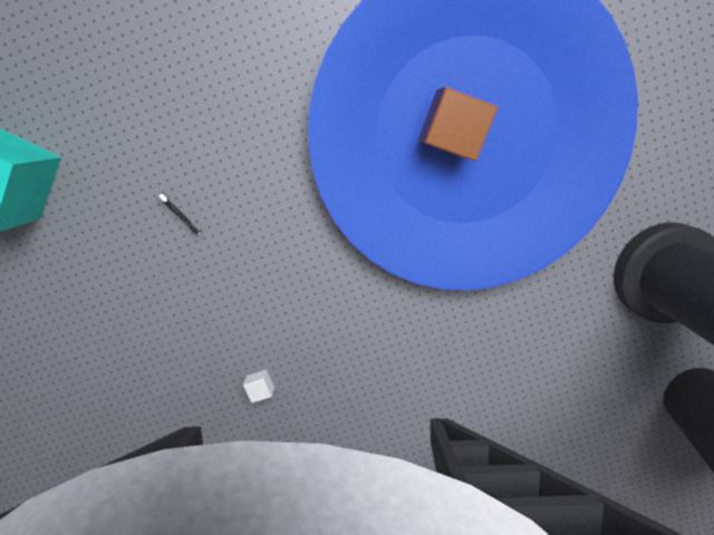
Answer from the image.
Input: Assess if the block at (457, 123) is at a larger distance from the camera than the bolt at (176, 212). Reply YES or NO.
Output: NO.
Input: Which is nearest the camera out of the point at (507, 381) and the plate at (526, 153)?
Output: The plate at (526, 153).
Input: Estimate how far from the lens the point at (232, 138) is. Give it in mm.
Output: 414 mm.
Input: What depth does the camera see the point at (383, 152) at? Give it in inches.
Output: 16.3 in.
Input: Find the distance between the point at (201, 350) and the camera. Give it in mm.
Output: 470 mm.
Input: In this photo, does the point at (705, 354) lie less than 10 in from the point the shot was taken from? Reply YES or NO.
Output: NO.
